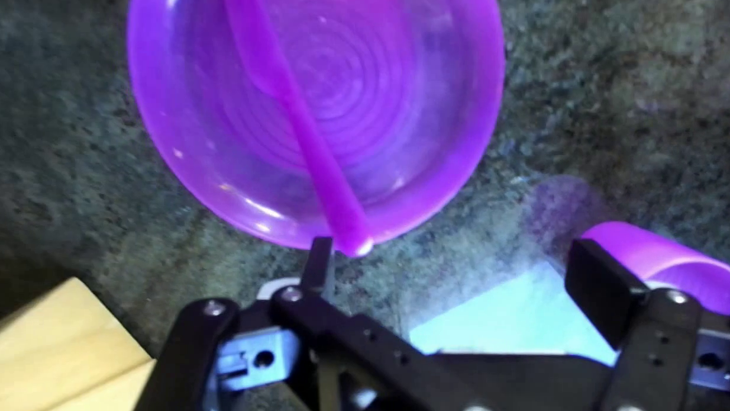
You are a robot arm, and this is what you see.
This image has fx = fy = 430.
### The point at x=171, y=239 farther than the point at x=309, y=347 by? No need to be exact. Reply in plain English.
22 cm more distance.

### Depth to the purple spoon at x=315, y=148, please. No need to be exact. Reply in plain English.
Estimated at 23 cm.

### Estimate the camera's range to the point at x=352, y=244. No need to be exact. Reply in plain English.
Close to 24 cm.

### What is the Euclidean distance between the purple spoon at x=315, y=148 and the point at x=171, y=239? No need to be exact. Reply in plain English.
16 cm or so.

